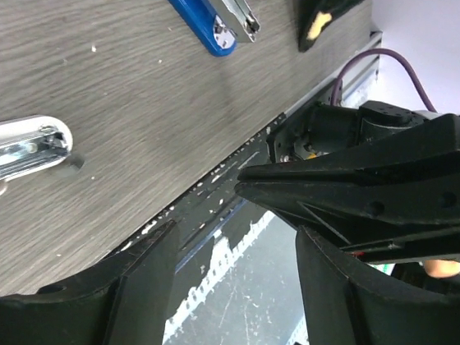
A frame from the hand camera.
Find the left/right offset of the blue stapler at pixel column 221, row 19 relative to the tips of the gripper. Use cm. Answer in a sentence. The left/right displacement of the blue stapler at pixel column 221, row 19 relative to the tool tip is 1.3cm to the left.
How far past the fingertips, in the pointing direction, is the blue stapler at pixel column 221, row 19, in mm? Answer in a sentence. The forward offset of the blue stapler at pixel column 221, row 19 from the gripper's fingertips along the gripper's pointing direction is 163mm.
